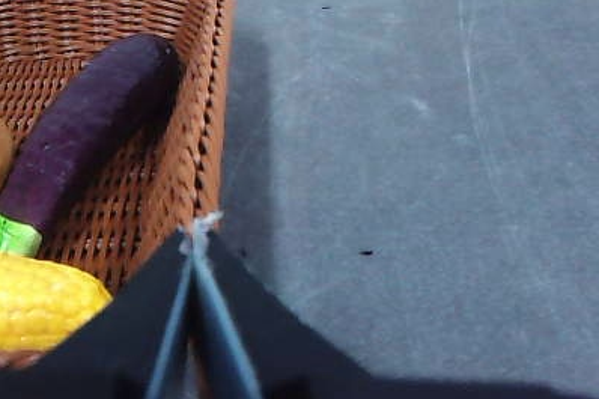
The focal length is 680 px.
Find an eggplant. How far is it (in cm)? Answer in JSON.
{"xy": [127, 83], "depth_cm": 32.8}
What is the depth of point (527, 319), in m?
0.257
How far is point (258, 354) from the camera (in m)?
0.084
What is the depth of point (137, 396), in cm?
7.3
